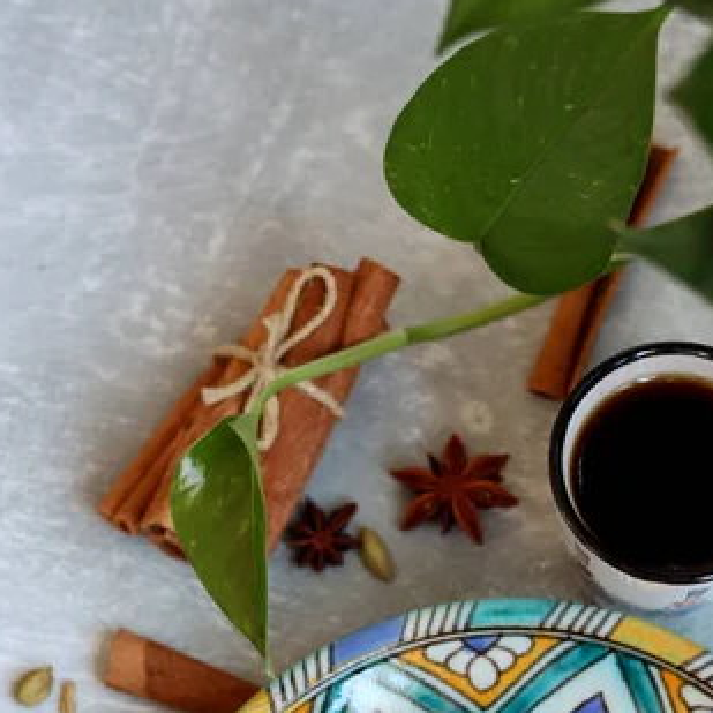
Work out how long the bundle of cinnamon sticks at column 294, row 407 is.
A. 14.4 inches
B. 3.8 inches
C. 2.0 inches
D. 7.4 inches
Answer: B
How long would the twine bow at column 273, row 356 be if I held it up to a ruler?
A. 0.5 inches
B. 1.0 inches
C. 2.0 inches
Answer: C
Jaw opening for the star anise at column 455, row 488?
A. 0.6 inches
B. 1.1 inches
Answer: B
